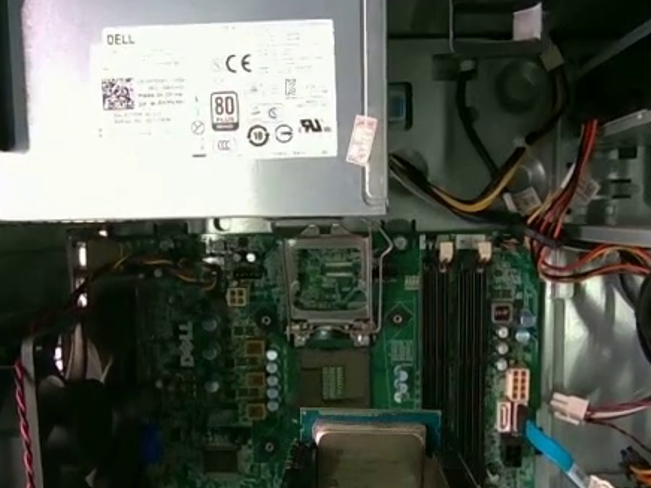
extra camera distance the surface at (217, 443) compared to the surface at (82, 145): 14.7 cm
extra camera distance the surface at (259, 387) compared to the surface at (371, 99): 14.7 cm
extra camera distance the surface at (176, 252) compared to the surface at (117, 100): 14.6 cm
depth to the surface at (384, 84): 18.9 cm
